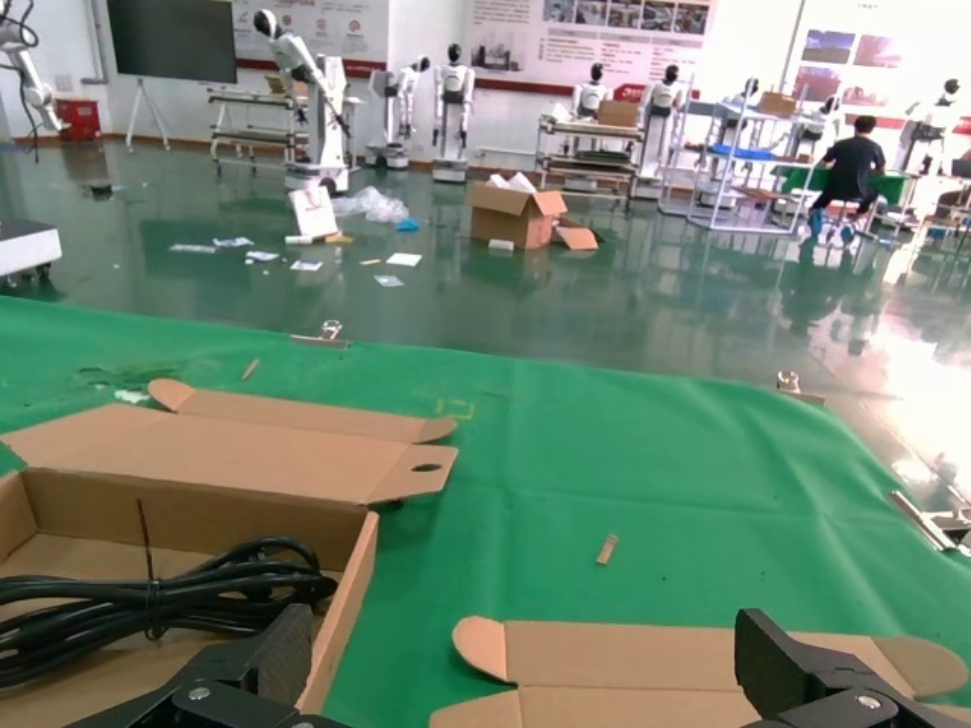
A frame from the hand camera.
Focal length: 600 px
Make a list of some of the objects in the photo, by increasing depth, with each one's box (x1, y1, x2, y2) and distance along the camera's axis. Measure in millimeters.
1. open brown cardboard box: [431, 617, 968, 728], 338 mm
2. coiled black cable: [0, 537, 337, 689], 351 mm
3. open brown cardboard box: [0, 381, 457, 728], 409 mm
4. cardboard box on floor: [469, 182, 596, 250], 4090 mm
5. clear plastic bag: [332, 187, 410, 224], 4785 mm
6. humanoid robot: [897, 79, 960, 174], 5045 mm
7. humanoid robot: [793, 96, 842, 158], 5118 mm
8. humanoid robot: [253, 9, 349, 194], 5194 mm
9. humanoid robot: [640, 65, 684, 179], 5863 mm
10. red box: [56, 99, 102, 141], 5919 mm
11. black television screen: [108, 0, 237, 83], 5966 mm
12. humanoid robot: [572, 64, 613, 120], 6092 mm
13. humanoid robot: [432, 44, 475, 182], 6238 mm
14. metal workbench: [536, 115, 645, 205], 6264 mm
15. humanoid robot: [367, 56, 431, 170], 6361 mm

